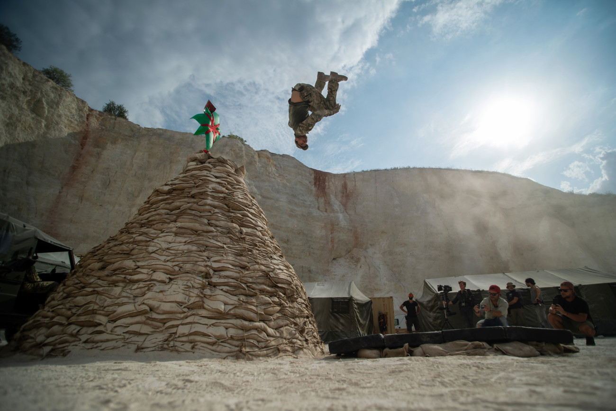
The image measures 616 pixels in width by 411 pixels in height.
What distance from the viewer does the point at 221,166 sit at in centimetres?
445

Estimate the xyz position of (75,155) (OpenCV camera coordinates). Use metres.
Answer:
(-10.10, -2.16, 12.14)

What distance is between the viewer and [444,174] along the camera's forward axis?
19578 mm

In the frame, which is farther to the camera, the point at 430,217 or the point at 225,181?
the point at 430,217

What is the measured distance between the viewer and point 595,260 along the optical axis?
15.9 m

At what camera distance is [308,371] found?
216 cm

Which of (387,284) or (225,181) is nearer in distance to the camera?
(225,181)

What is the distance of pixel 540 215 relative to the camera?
58.6 ft

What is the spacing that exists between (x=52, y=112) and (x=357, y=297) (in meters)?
14.3

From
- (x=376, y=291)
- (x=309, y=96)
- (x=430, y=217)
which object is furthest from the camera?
(x=430, y=217)

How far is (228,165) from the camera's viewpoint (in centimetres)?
463

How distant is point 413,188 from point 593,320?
1253 centimetres

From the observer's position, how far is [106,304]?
2.75 m

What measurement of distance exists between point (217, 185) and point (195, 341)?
2.09 meters

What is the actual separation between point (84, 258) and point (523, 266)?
20378 millimetres

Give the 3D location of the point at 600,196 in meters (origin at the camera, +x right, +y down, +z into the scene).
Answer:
(18.89, -0.61, 18.09)

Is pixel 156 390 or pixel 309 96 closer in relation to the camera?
pixel 156 390

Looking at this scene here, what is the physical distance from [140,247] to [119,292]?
22.0 inches

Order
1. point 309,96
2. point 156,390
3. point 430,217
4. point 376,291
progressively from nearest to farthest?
1. point 156,390
2. point 309,96
3. point 376,291
4. point 430,217

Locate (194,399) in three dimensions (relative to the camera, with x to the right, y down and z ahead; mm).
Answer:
(-567, 972, 1403)

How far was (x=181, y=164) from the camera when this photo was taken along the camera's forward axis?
14156mm

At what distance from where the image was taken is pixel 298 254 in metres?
15.0

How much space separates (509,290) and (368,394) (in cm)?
556
